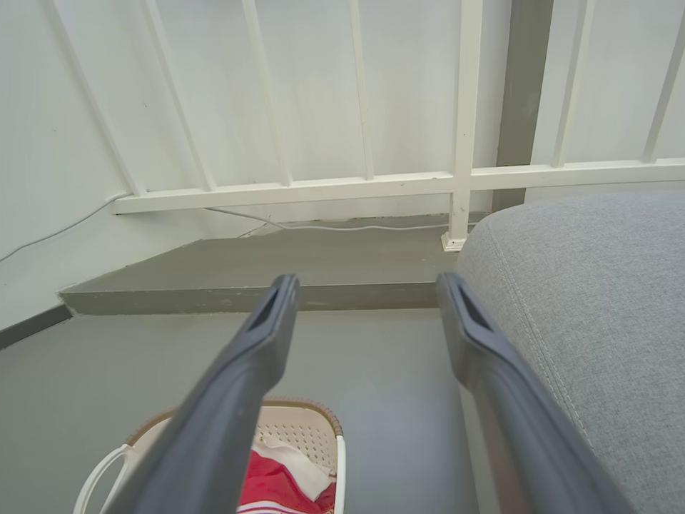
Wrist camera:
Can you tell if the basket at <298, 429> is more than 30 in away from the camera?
no

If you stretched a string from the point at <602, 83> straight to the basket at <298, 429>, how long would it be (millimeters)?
863 mm

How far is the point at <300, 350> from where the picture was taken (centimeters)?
72.4 cm

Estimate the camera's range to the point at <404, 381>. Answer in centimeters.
63.1 cm

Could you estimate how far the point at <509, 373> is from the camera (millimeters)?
71 mm

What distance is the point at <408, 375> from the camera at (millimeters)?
637 mm

